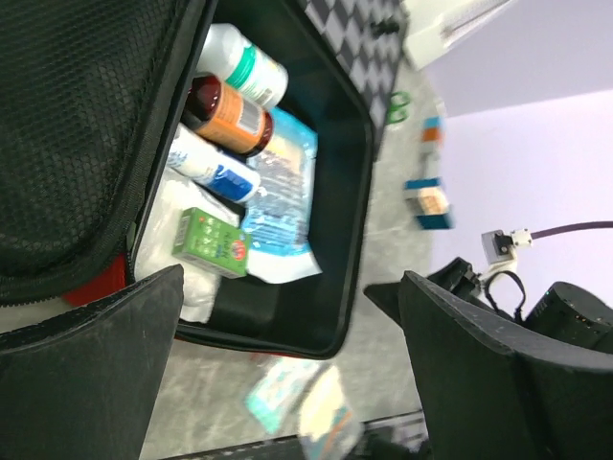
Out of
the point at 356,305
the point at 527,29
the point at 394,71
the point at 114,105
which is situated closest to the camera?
the point at 114,105

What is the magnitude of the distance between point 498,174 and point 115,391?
914 millimetres

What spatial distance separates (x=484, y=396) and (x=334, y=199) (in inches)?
12.65

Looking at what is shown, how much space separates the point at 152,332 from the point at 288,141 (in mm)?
296

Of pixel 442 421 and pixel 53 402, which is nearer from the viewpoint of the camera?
pixel 53 402

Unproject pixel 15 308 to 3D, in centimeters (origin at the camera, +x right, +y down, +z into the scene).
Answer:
(-16.2, 4.2, 20.7)

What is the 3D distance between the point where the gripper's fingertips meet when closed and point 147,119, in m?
0.098

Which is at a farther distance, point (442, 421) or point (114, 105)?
point (114, 105)

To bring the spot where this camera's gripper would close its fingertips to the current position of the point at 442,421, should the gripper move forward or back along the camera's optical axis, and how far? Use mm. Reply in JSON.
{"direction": "back", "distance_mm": 48}

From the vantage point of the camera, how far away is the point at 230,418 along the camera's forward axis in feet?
1.113

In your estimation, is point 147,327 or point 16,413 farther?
point 147,327

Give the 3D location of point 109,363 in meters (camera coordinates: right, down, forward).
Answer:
(-0.049, 0.033, 0.094)

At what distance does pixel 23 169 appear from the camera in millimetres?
141

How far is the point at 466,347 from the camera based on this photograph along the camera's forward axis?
86mm

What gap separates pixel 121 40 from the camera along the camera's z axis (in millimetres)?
172

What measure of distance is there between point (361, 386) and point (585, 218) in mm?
559

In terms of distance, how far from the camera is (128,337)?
10.4 cm

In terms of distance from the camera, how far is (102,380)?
9.1cm

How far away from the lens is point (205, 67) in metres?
0.275

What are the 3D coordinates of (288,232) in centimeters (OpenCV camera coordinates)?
(-1.6, 0.0, 36.0)

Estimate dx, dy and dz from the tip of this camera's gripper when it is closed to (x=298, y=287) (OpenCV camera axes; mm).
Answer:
(-1, 38, 230)

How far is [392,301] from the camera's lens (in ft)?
1.426

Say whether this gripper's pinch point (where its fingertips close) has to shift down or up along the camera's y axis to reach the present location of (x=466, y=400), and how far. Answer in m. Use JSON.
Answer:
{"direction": "down", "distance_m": 0.021}

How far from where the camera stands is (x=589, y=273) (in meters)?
0.693

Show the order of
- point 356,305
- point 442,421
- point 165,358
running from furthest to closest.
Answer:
point 356,305, point 165,358, point 442,421

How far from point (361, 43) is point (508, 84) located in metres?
0.490

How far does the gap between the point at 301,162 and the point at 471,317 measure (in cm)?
32.0
